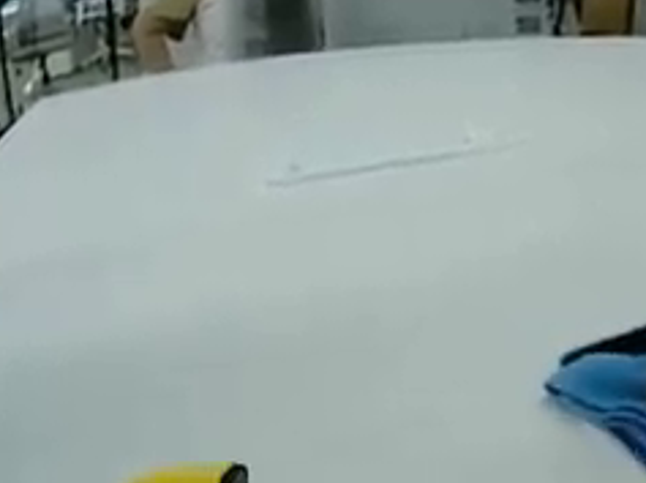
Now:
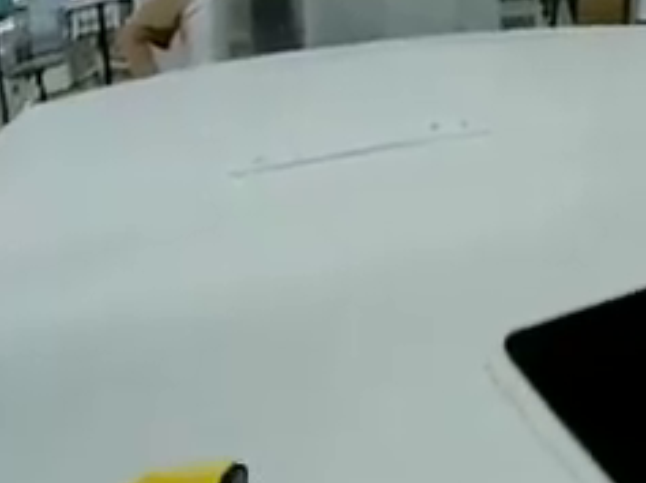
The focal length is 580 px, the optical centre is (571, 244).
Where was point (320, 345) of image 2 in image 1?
[375, 361]
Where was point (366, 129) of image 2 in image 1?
[394, 140]
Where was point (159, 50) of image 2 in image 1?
[173, 42]
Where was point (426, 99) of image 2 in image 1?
[450, 110]
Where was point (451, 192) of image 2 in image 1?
[484, 209]
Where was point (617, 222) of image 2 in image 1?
[645, 245]
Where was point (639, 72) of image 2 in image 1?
out of view
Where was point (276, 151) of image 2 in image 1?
[306, 159]
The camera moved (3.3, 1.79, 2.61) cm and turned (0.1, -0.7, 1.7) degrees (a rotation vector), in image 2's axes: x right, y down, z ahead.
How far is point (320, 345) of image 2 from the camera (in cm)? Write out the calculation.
Same point in image 1: (375, 361)
Lens distortion: too large to triangulate
Depth by eye: about 31.7 cm
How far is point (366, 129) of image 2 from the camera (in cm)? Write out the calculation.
Same point in image 1: (394, 140)
Lens distortion: too large to triangulate
Depth by eye: about 63.9 cm
